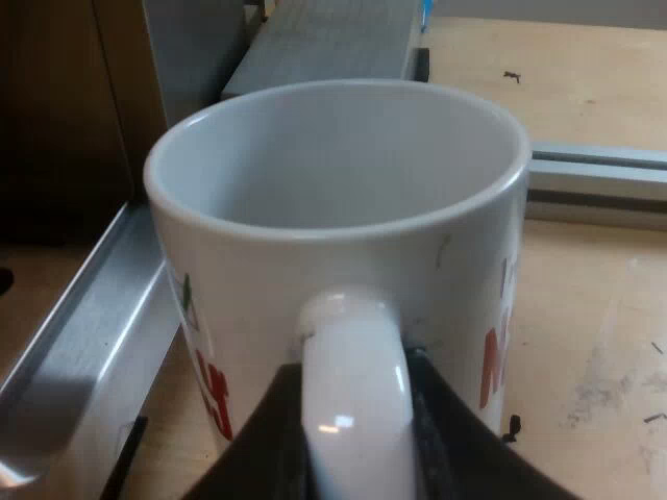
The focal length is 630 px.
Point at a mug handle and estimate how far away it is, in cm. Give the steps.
Pixel: (355, 390)
Opposite edges: (301, 397), (409, 392)
Apparent size = √((409 − 301)² + (397 − 392)²) = 108 px
True size ≈ 1.6 cm
Distance = focal length × true size / apparent size = 630 × 1.6 / 108 = 9.3 cm
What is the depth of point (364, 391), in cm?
9.4
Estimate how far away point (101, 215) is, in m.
0.254
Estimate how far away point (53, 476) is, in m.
0.182
